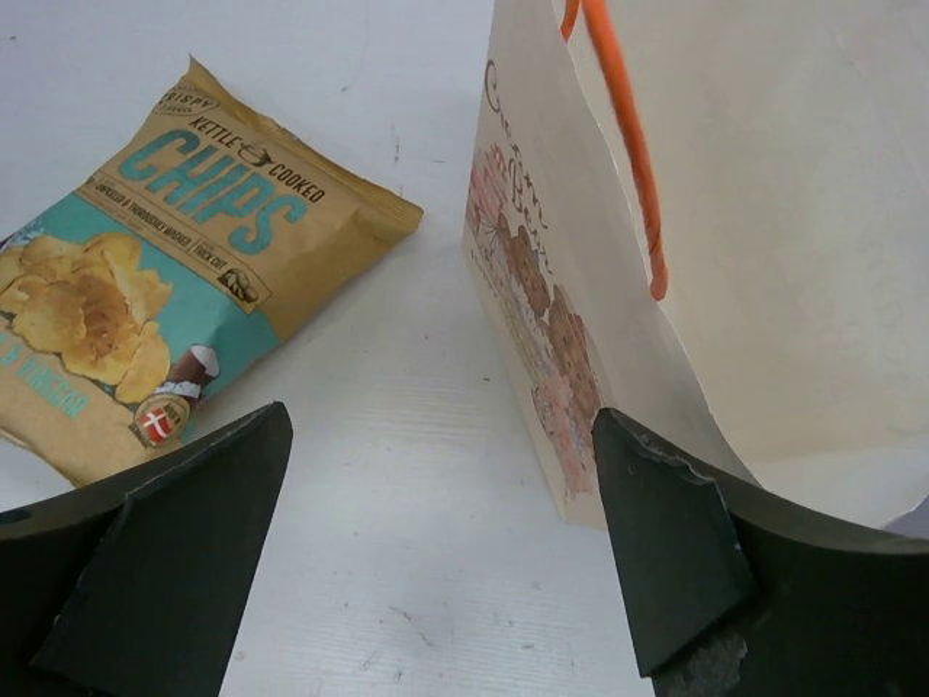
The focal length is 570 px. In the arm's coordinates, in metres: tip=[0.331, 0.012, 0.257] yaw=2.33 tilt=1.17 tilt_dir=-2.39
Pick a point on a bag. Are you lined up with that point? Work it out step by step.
Bag: at (205, 243)
Going straight down, the gripper lands at: (444, 481)
Offset right in the image ~ -0.139 m
Offset up in the image ~ 0.127 m
Image right, in the arm's axes = (cos(yaw), sin(yaw)) = (cos(2.33), sin(2.33)) = (-0.688, 0.725)
Image up, in the arm's axes = (-sin(yaw), cos(yaw)) = (-0.725, -0.688)
Move = offset right * image right + offset up * image up = -0.139 * (-0.688, 0.725) + 0.127 * (-0.725, -0.688) = (0.004, -0.188) m
Goal = tip + move = (0.331, 0.012) + (0.004, -0.188) = (0.335, -0.176) m
Length of the move = sqrt(0.004**2 + (-0.188)**2) = 0.188 m
Lined up (within 0.02 m)? 0.188 >= 0.02, so no
